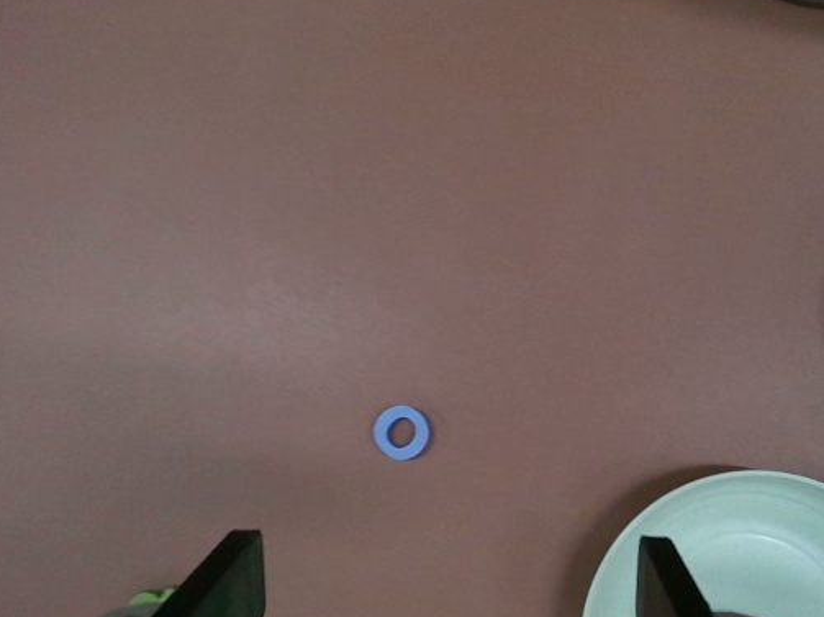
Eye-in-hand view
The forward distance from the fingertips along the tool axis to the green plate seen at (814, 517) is eight inches.
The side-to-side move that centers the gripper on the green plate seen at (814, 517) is eight inches right.
